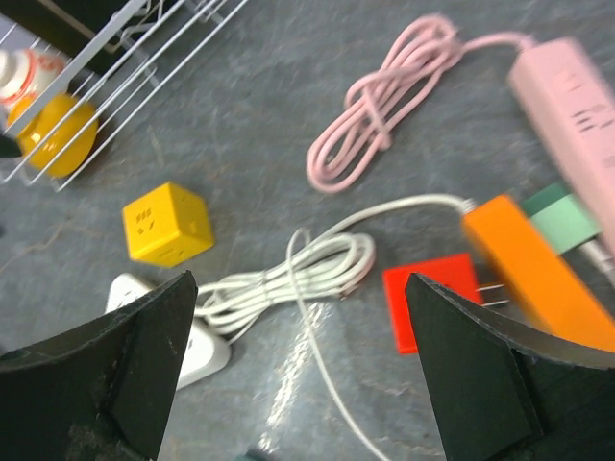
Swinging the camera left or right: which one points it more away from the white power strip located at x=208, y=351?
right
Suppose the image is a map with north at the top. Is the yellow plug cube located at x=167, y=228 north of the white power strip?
yes
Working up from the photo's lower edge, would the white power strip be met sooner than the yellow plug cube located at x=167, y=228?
yes
